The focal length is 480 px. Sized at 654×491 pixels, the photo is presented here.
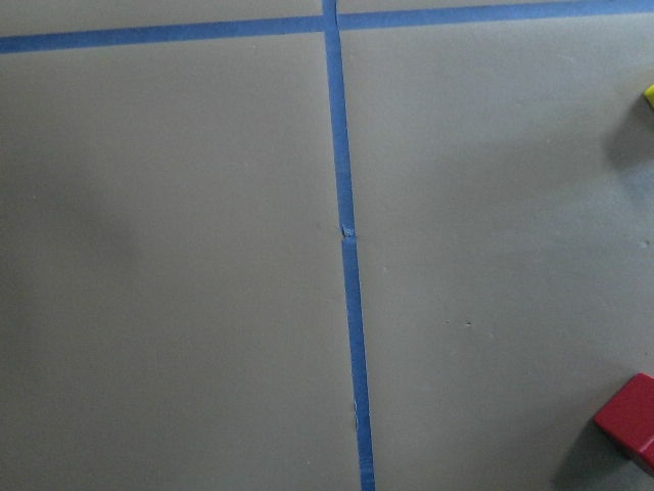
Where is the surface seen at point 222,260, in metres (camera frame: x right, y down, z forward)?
(-0.069, 0.008, 0.310)

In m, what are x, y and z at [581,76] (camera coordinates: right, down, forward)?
(0.168, -0.114, 0.314)

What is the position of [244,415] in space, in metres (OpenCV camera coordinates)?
(-0.056, 0.113, 0.320)

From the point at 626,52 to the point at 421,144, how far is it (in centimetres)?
15.1

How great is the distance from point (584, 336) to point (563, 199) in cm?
9.6

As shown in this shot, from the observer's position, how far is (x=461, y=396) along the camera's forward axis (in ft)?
1.08

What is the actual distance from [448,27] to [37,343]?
0.33m

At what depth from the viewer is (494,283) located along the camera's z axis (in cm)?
32.4

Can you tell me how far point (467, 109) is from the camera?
1.021 ft

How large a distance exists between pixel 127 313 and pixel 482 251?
23.9 centimetres

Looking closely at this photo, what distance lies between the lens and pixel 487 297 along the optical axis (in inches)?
12.76

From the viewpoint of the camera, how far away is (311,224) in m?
0.31

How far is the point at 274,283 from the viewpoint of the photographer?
31.3cm

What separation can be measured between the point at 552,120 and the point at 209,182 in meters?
0.23

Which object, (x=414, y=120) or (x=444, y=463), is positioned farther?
(x=444, y=463)

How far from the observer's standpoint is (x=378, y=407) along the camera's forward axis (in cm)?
32.6

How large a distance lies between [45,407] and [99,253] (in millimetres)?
109

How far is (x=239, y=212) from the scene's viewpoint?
1.009 feet

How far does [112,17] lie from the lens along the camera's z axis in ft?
0.96

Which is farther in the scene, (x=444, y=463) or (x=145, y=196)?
(x=444, y=463)
